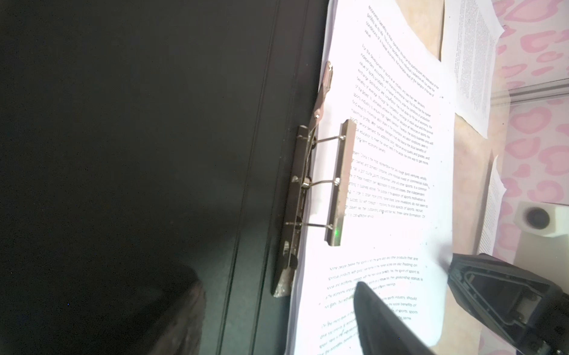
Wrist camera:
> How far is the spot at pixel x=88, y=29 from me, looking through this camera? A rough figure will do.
Close to 67 mm.
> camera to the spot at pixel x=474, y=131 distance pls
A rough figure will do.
374 mm from the camera.
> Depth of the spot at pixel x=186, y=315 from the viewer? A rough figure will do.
It's about 75 mm away.
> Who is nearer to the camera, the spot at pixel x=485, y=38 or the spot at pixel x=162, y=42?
The spot at pixel x=162, y=42 is closer to the camera.
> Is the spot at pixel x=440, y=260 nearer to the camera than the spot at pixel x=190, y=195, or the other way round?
Closer: the spot at pixel x=190, y=195
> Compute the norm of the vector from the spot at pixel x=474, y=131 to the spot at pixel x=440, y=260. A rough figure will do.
Approximately 242 mm.
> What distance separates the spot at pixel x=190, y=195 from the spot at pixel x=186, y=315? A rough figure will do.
The distance is about 44 mm.
